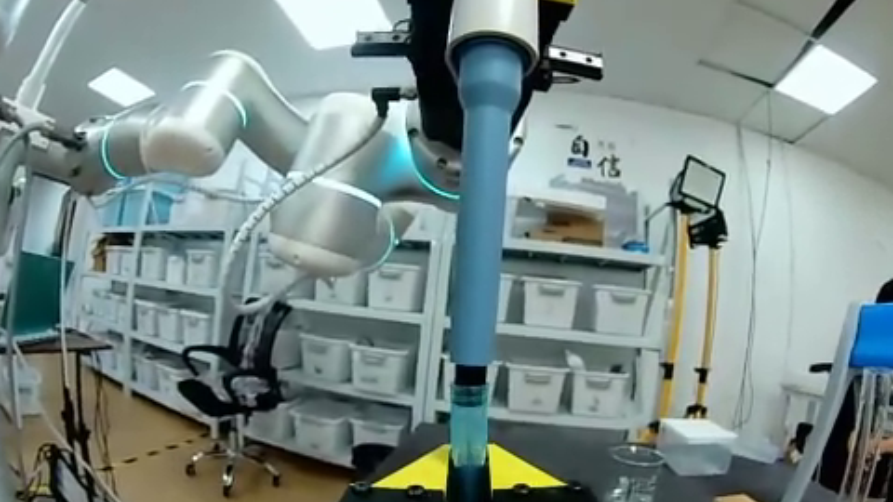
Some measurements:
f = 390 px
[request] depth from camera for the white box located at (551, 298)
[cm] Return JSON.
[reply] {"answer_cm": 186.9}
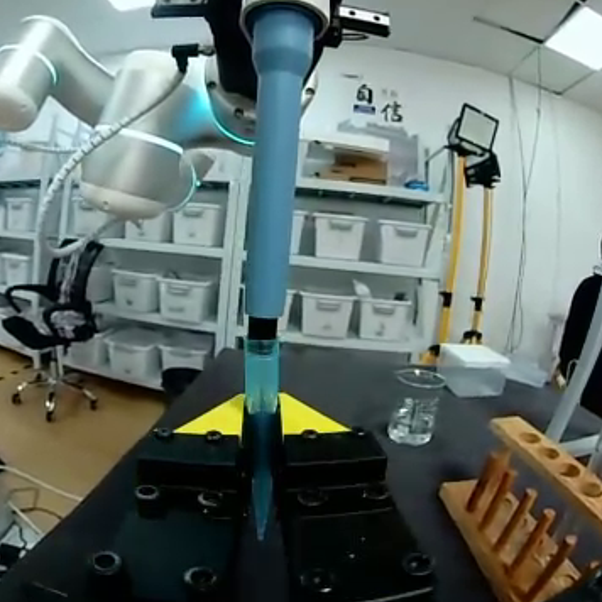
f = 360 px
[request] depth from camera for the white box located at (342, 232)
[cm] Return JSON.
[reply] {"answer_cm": 185.2}
